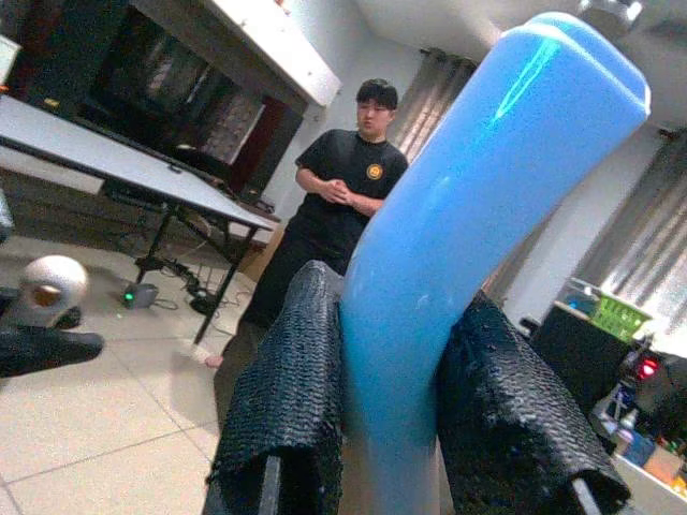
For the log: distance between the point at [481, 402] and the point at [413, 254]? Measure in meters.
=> 0.025 m
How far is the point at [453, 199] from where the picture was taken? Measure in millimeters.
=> 72 mm
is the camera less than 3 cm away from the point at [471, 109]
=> No
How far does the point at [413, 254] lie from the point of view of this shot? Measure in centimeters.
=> 7.4 cm
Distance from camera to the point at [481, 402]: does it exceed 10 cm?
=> No
